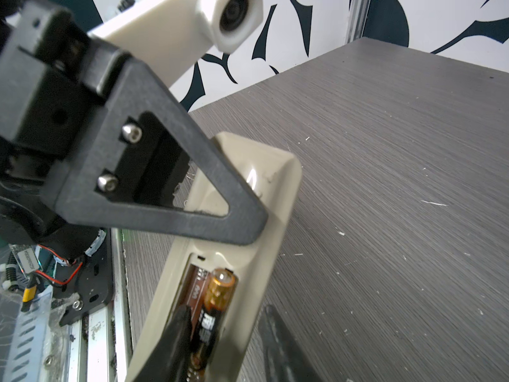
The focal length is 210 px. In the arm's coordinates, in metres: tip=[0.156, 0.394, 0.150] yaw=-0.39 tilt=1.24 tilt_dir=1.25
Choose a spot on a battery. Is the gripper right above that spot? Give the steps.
Battery: pixel (223, 280)
Where the gripper would land: (224, 315)
Offset right in the image ≈ 0.004 m
Offset up in the image ≈ 0.007 m
Image right, in the arm's axes = (cos(yaw), sin(yaw)) = (cos(-0.39), sin(-0.39)) = (0.925, -0.380)
Image up, in the arm's axes = (-sin(yaw), cos(yaw)) = (0.380, 0.925)
Move = offset right × image right + offset up × image up = 0.004 × (0.925, -0.380) + 0.007 × (0.380, 0.925) = (0.006, 0.005) m
Goal = tip + move = (0.156, 0.394) + (0.006, 0.005) = (0.162, 0.399) m
Length of the move = √(0.006² + 0.005²) = 0.008 m
Lined up (within 0.02 m)? 0.008 < 0.02, so yes
